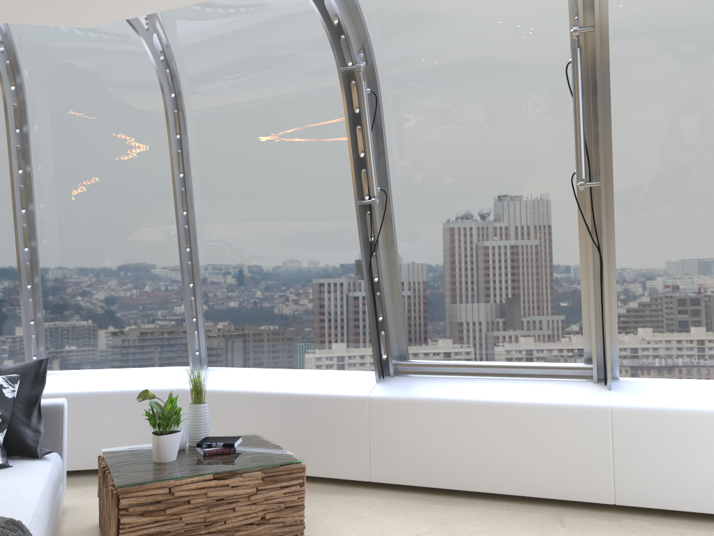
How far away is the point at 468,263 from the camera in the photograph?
4328 millimetres

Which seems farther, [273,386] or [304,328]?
[304,328]

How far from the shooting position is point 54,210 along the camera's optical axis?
4.83 m

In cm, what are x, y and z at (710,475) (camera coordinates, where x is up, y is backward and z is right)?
(-117, -348, 199)

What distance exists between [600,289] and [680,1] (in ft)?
5.57

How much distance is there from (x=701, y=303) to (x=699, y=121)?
112cm

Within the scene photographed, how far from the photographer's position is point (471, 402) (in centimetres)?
399

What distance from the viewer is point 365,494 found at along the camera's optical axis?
4.10 meters

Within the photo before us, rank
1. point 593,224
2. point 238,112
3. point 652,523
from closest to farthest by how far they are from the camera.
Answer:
point 652,523 → point 593,224 → point 238,112

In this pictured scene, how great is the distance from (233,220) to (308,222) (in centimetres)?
65

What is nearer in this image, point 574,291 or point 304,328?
point 574,291

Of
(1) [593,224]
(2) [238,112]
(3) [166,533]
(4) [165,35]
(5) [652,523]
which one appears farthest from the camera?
(2) [238,112]

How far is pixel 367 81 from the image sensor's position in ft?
13.7

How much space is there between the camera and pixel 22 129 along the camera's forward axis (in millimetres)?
4639

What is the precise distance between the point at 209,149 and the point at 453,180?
1935 millimetres

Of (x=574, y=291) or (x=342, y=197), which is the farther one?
(x=342, y=197)

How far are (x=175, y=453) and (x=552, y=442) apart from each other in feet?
7.33

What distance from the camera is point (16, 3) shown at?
333 centimetres

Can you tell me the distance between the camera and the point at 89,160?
4.80 meters

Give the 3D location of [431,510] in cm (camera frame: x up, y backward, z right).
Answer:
(-148, -377, 45)

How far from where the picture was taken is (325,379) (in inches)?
181

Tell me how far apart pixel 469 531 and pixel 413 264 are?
6.01 feet

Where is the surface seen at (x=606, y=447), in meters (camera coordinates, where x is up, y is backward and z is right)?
(-1.07, -3.68, 1.48)
